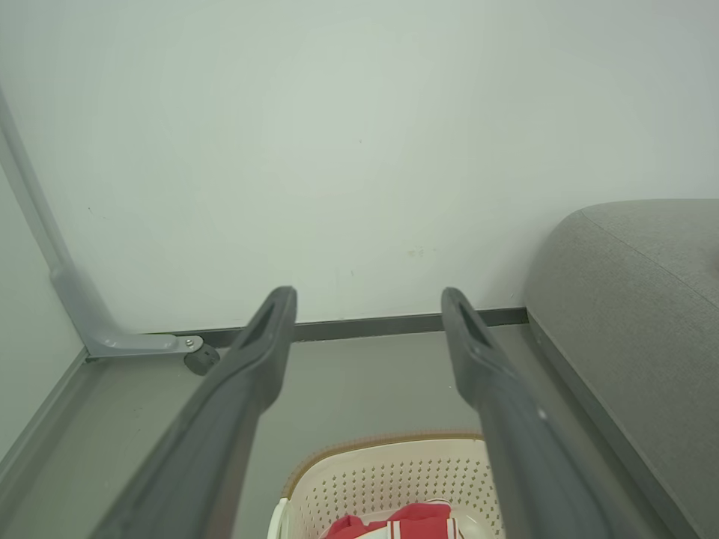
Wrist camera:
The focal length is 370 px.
Compared with the surface at x=192, y=141, is the basket at pixel x=394, y=471 farther from the camera? Write 1 for yes and 0 for no. 0
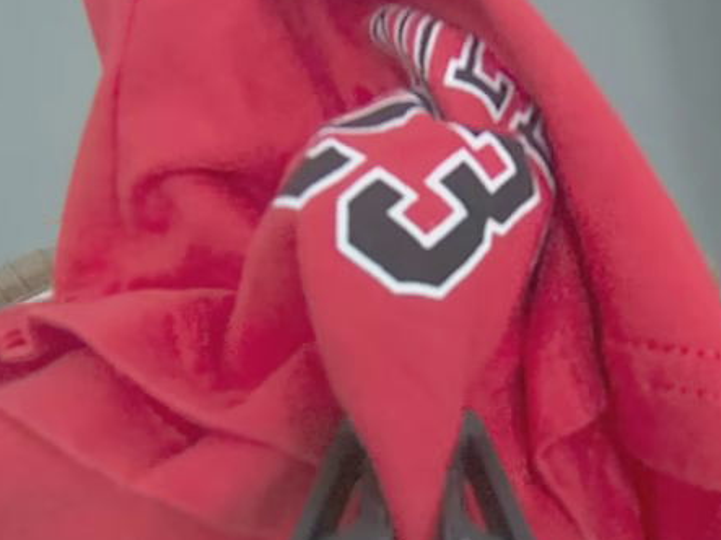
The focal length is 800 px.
Compared with the surface at x=430, y=56, is the surface at x=686, y=52 farther from the camera? Write 1 for yes and 0 for no. 1
